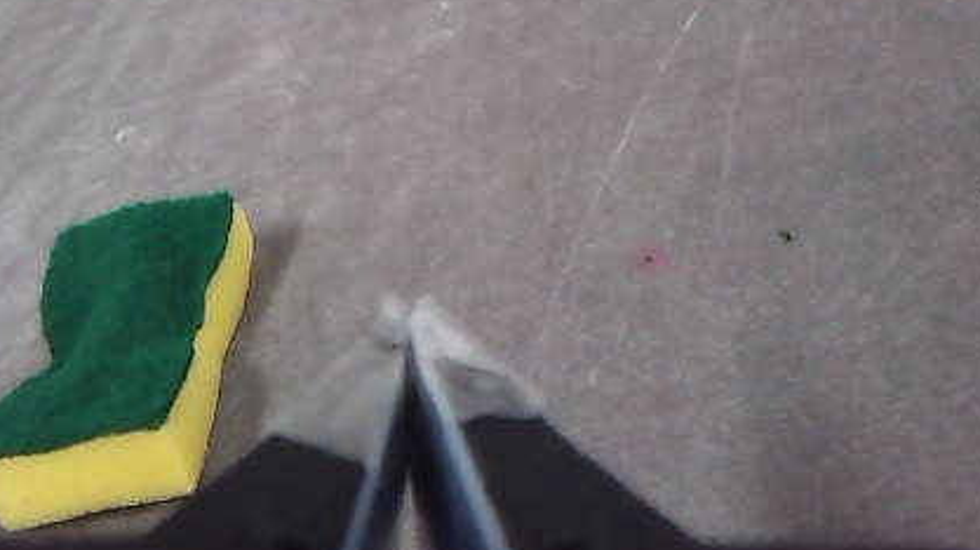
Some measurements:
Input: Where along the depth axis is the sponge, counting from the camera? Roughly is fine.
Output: 29 centimeters.
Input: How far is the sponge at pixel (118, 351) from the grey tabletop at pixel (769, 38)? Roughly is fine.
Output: 23 centimeters.
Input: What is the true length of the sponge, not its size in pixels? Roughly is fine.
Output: 11 centimeters.
